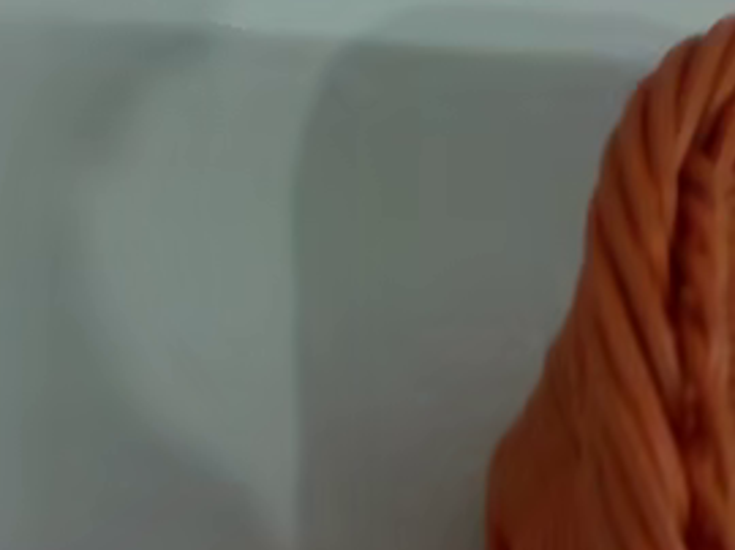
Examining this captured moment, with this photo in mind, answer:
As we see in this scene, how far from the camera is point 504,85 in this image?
0.33 meters

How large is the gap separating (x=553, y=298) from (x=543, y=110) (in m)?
0.04

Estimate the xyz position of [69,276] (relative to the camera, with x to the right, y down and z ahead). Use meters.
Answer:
(-0.052, 0.000, 0.288)

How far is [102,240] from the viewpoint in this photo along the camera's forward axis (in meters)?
0.29

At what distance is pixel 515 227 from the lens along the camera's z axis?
31.6 centimetres

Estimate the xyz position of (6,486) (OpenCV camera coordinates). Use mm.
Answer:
(-60, 35, 273)

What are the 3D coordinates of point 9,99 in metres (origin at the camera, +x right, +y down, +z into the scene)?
(-0.064, -0.032, 0.295)

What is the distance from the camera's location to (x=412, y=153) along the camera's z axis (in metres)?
0.32

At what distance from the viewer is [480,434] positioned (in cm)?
30.0

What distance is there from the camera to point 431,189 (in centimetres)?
31.4

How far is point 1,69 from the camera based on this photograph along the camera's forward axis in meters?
0.30

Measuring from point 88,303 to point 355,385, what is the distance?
0.05m

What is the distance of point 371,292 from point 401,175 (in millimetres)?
25

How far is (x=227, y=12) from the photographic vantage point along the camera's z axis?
313 mm

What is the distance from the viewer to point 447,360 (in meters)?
0.30

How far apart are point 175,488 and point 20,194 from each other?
5.9cm
